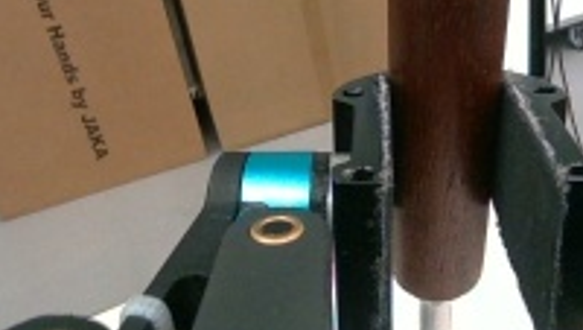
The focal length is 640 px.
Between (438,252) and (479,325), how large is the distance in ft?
1.355

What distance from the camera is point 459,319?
518 mm

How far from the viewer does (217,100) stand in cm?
207.5

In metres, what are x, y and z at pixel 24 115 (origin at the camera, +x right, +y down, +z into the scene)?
(-0.757, -0.149, 1.930)

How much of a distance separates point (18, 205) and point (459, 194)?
212.7 cm

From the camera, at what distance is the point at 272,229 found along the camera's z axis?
0.244ft

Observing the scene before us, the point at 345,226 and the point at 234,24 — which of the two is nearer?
the point at 345,226

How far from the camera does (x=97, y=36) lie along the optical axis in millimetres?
1870

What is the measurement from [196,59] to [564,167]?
1990 millimetres

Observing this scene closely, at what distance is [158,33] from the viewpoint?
1.915 meters

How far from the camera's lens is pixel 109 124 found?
2012mm

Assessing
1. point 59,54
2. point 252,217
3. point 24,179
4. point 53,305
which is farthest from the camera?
point 24,179

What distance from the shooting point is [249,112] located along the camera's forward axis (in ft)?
6.961

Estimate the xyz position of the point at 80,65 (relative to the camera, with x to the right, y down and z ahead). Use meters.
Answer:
(-0.599, -0.290, 1.897)

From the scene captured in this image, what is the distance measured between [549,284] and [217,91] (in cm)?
201.4

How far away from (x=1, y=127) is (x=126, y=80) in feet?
1.194

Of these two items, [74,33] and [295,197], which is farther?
[74,33]

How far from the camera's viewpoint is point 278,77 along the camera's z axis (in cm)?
209.0

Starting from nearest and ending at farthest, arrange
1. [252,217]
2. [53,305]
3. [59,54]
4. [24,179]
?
[252,217]
[53,305]
[59,54]
[24,179]

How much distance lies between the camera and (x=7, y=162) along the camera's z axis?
1.988 metres

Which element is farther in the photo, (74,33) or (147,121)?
(147,121)

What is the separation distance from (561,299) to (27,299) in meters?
1.850

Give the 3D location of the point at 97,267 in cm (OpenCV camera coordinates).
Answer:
(-50.9, 26.7, 181.3)
